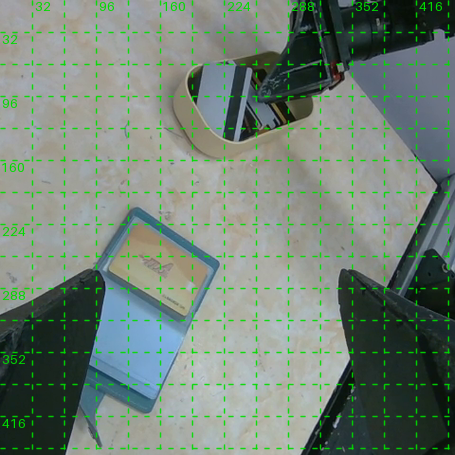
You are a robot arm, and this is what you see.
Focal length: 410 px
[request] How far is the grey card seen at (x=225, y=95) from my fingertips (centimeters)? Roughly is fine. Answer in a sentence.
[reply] That's about 35 centimetres.
